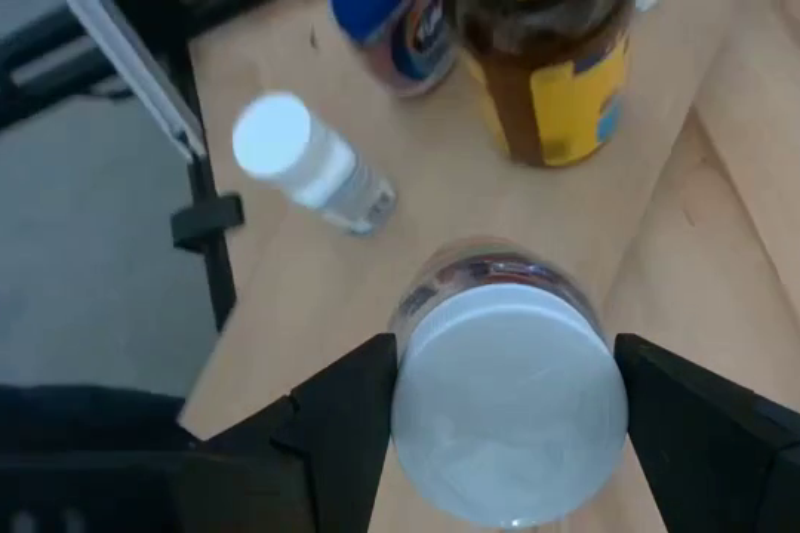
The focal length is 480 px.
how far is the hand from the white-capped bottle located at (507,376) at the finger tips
1.4 cm
